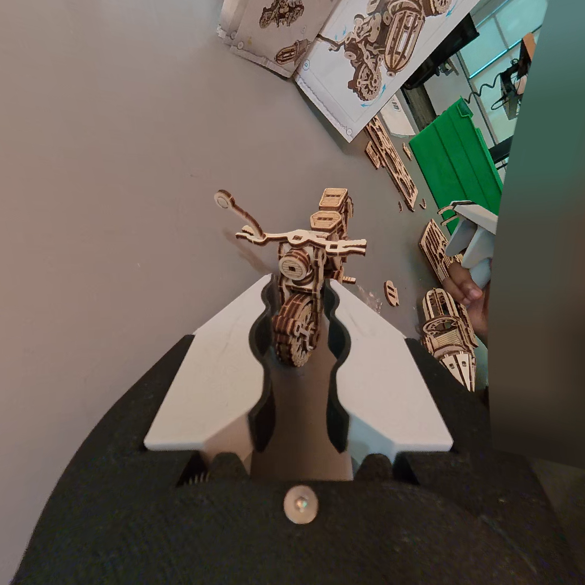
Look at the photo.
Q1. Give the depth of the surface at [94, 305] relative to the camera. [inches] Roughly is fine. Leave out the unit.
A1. 4

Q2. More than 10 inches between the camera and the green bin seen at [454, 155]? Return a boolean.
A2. True

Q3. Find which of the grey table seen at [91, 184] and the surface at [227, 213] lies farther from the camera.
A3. surface at [227, 213]

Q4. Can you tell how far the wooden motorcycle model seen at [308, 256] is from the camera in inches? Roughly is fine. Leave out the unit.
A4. 5

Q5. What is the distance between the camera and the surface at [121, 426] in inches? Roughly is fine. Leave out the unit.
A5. 3

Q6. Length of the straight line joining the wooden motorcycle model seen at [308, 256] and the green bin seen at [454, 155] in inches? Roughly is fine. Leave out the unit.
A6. 21

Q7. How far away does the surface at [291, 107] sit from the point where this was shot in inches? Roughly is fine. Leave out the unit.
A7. 11

